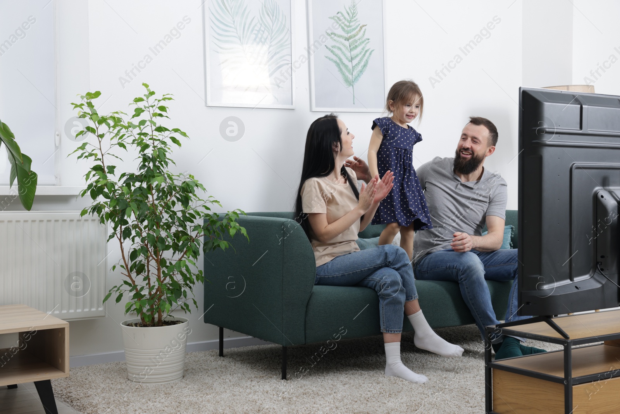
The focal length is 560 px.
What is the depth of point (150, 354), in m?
2.258
